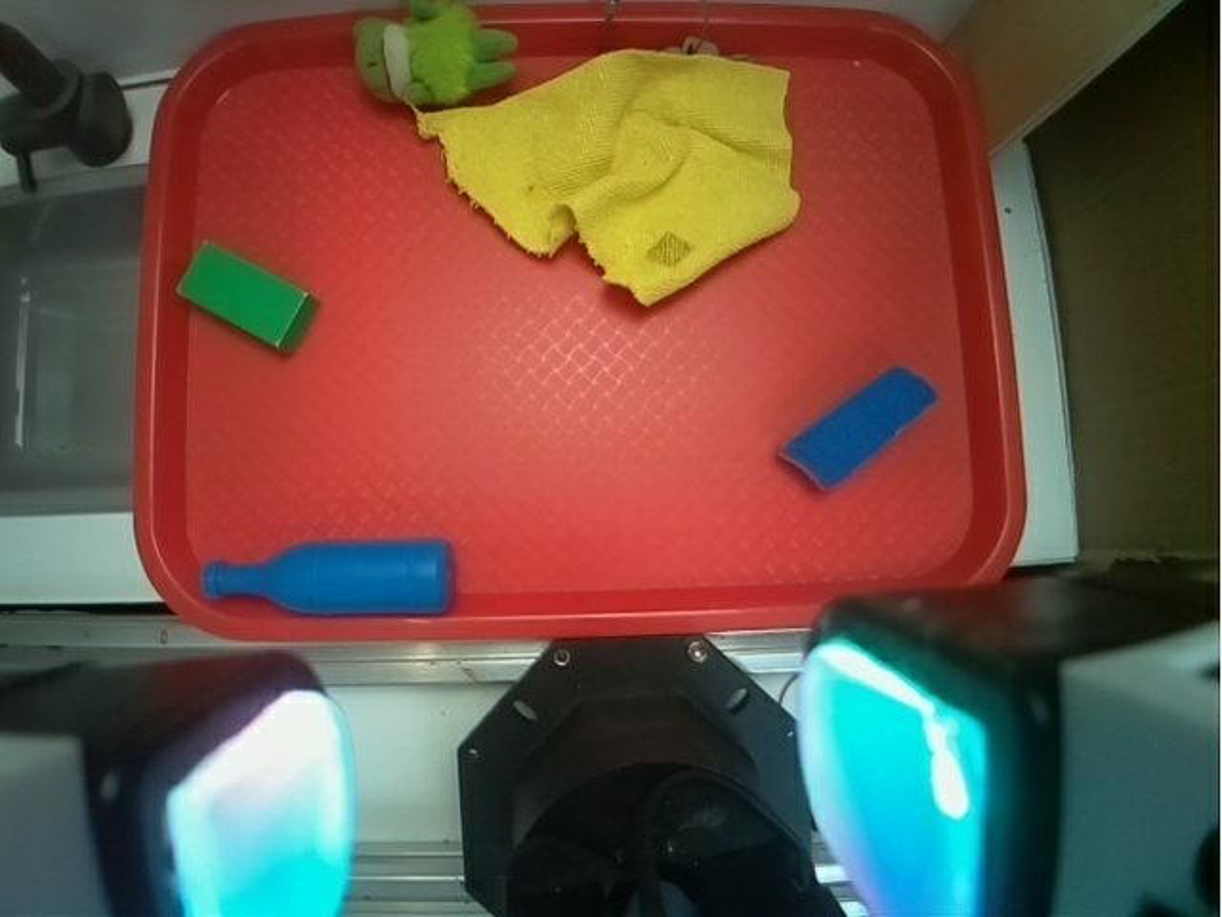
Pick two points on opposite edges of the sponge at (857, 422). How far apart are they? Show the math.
True size: about 2.9 cm
Edge pixels: (842, 403), (881, 450)
Size in the image = sqrt((881 - 842)^2 + (450 - 403)^2) = 61 px
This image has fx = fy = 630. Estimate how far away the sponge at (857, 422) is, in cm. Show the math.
Depth = focal length * true size / size in the image = 630 * 2.9 / 61 = 30.0 cm
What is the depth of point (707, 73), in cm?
31.1
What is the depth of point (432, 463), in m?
0.303
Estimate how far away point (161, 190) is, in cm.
29.6
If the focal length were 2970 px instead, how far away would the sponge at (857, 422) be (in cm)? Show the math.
Depth = focal length * true size / size in the image = 2970 * 2.9 / 61 = 141.2 cm
